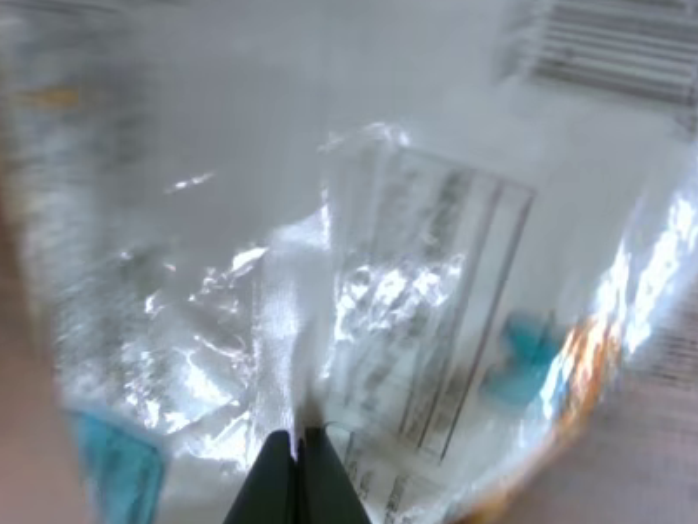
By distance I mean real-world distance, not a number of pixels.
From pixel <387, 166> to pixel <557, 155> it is 2.9 centimetres.
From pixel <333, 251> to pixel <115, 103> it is 5.4 centimetres.
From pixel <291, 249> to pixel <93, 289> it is 6.0 centimetres.
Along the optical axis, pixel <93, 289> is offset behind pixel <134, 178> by 2.3 centimetres.
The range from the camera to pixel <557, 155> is 9.6 centimetres.
